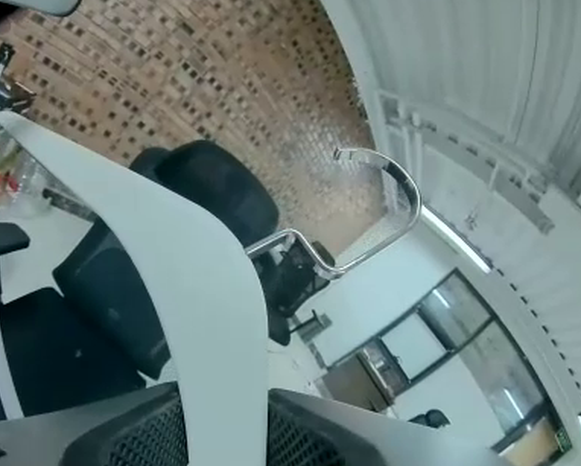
### Is the spot at pixel [426, 154] less than 280 cm from the camera? Answer yes or no.
no

### Is the spot at pixel [20, 363] less than 22 cm from the camera? Answer yes or no.
no

### Is the spot at pixel [113, 299] less than 200 cm from the camera? Answer yes or no.
yes

### Is the spot at pixel [120, 326] less than 50 cm from the camera? Answer yes or no.
no

### Is the spot at pixel [426, 367] less than 900 cm from the camera? Answer yes or no.
yes

### Is the spot at pixel [78, 337] less than 130 cm from the camera? Answer yes or no.
yes

### What's the camera depth reading for the spot at pixel [394, 317]? (in centimetres)
Roughly 529.7 cm from the viewpoint.

### Straight-line distance, the spot at pixel [426, 154] to the spot at pixel [394, 317]? (in centimetres)
Straight line: 347.5 cm.

